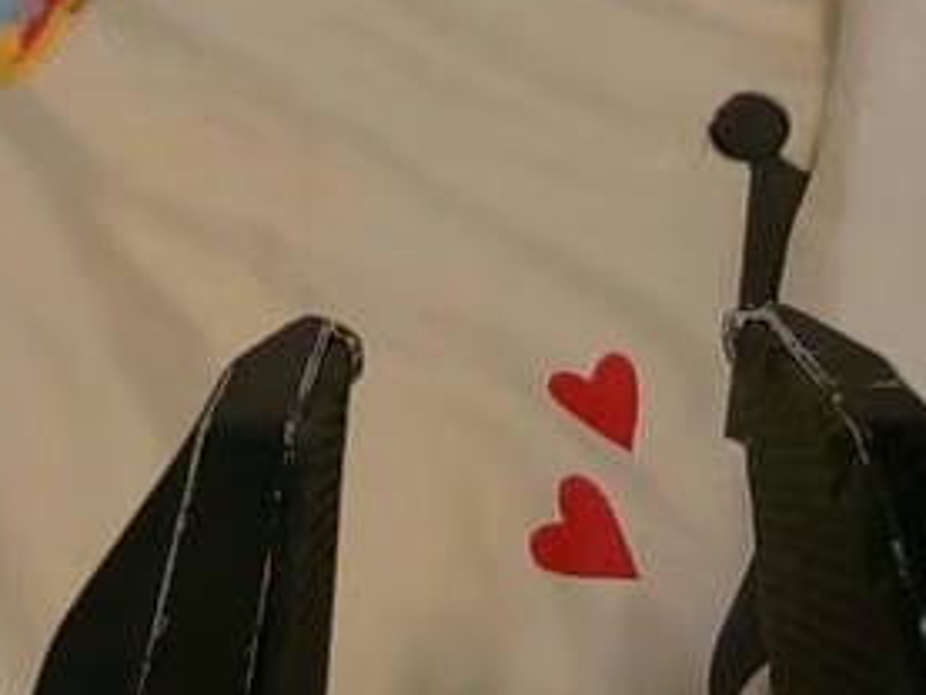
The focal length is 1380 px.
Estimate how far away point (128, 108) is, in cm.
36.3
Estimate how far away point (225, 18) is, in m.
0.385
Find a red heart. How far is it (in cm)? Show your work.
Location: (583, 549)
Edge pixels: (583, 479), (583, 576)
Span in the image = 576 − 479 = 97 px
True span ≈ 2.0 cm
Depth = focal length × true span / span in the image = 1380 × 2.0 / 97 = 28.5 cm
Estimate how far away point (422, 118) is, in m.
0.358
